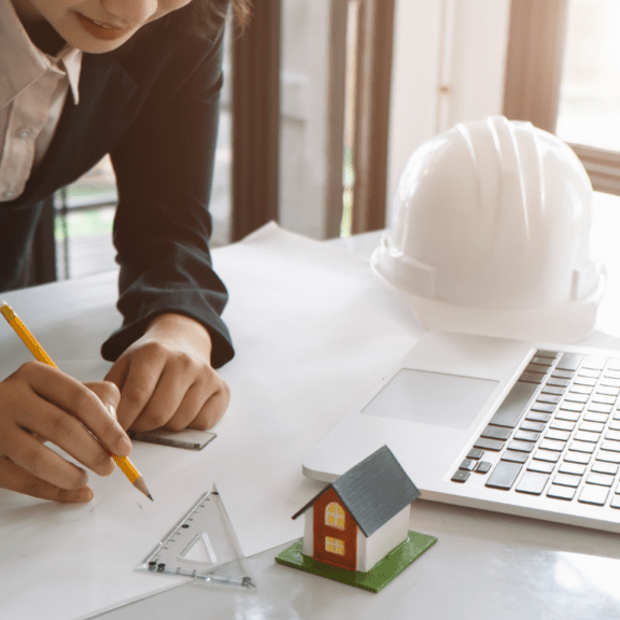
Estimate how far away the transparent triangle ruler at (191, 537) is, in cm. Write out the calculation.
Endpoints: (137, 568), (246, 568)
Actual size ≈ 7.0 cm
Size in the image = 246 − 137 = 109 px
Focal length ≈ 900 px
Depth = focal length × actual size / size in the image = 900 × 7.0 / 109 = 57.8 cm
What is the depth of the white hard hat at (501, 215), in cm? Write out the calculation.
Endpoints: (369, 264), (599, 265)
Actual size ≈ 25.4 cm
Size in the image = √((599 − 369)² + (265 − 264)²) = 230 px
Depth = focal length × actual size / size in the image = 900 × 25.4 / 230 = 99.4 cm
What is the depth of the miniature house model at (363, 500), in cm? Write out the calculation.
Endpoints: (305, 554), (408, 475)
Actual size ≈ 8.0 cm
Size in the image = √((408 − 305)² + (554 − 475)²) = 130 px
Depth = focal length × actual size / size in the image = 900 × 8.0 / 130 = 55.4 cm
